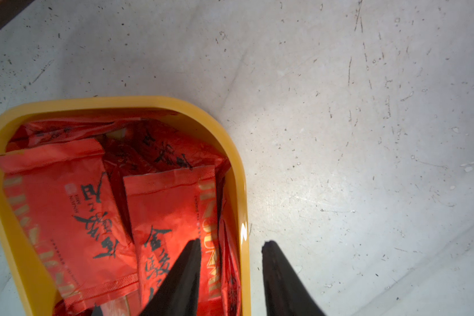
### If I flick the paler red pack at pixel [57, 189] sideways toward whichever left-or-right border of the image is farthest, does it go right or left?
Right

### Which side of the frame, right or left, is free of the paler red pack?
Right

